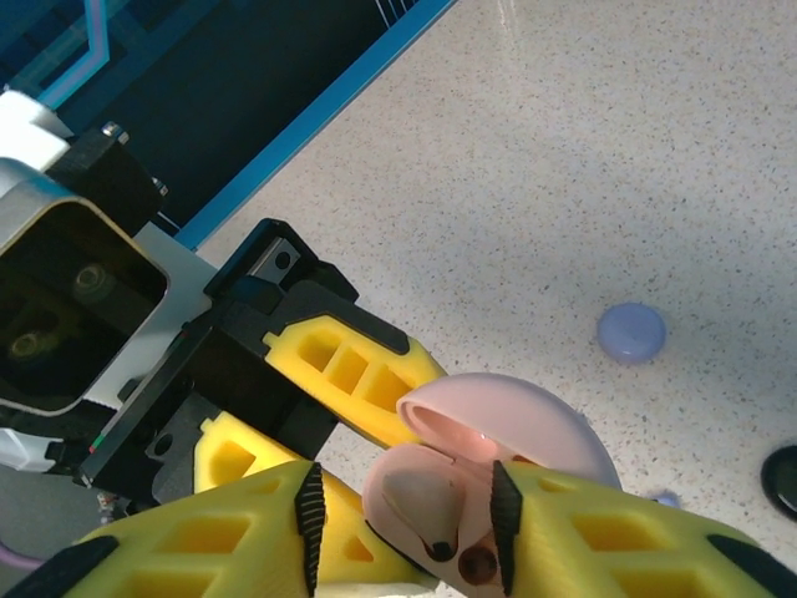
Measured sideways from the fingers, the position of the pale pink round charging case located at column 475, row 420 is 1.3 cm right.
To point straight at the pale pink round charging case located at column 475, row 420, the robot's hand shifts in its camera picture up.
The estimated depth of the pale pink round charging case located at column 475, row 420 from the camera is 9.1 cm.
